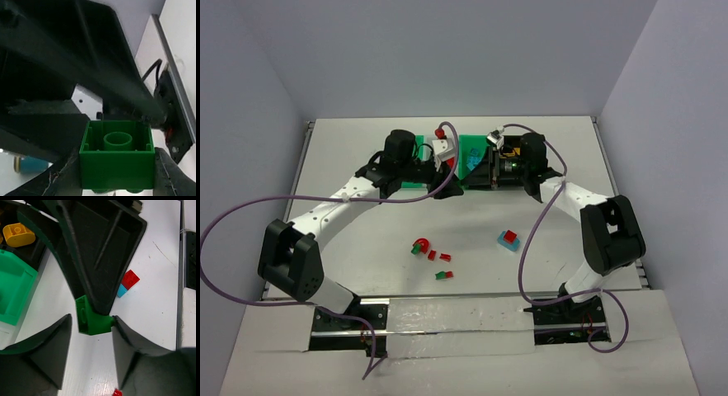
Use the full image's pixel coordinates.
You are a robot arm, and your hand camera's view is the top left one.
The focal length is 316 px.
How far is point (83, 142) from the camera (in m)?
0.138
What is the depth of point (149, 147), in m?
0.136
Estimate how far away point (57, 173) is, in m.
0.105
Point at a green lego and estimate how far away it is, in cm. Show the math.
Position in the image: (118, 154)
Opposite edges: (79, 156), (154, 156)
Apparent size = 154 - 79 = 75 px
True size ≈ 3.1 cm
Distance = focal length × true size / apparent size = 316 × 3.1 / 75 = 13.1 cm
